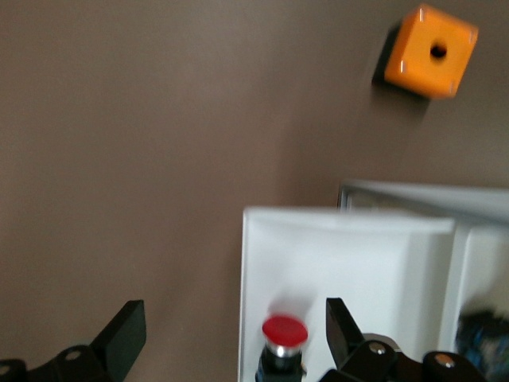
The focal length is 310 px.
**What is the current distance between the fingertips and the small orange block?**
approximately 36.1 centimetres

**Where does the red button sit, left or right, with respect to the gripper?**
right

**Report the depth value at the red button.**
approximately 25.2 centimetres

